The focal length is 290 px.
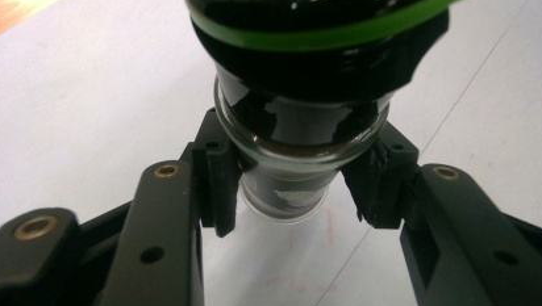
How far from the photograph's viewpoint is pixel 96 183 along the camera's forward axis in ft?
0.561

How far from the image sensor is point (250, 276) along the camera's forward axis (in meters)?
0.150

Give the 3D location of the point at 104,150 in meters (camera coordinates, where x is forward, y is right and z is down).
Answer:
(0.180, -0.105, -0.002)

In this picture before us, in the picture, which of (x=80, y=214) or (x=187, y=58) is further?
(x=187, y=58)

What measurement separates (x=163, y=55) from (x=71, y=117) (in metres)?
0.075

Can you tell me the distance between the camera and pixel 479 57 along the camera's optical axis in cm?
21.2

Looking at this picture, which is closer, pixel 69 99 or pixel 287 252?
pixel 287 252

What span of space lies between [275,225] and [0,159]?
0.573 ft

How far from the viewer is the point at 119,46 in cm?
21.5

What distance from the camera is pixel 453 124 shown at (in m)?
0.188

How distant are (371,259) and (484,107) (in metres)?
0.135

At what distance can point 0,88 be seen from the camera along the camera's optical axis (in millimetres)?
198

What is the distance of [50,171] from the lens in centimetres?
17.4

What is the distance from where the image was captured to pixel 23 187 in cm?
16.9

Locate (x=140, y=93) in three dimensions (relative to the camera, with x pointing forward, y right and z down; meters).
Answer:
(0.198, -0.091, -0.041)

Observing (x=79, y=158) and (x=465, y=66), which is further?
(x=465, y=66)

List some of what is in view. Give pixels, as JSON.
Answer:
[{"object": "small glass jar", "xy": [303, 120]}, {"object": "green band", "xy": [322, 36]}]

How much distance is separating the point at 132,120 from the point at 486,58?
259 millimetres
